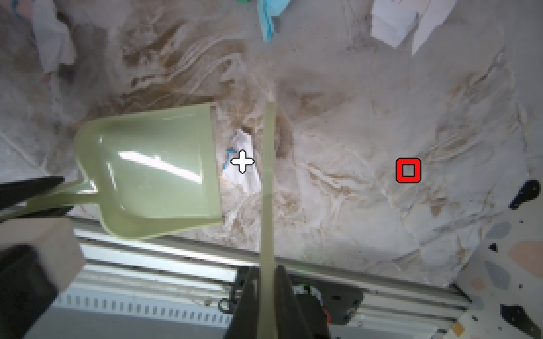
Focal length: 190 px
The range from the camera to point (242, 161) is 217 millimetres.
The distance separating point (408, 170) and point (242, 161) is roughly 206 millimetres.
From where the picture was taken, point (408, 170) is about 238 millimetres away.
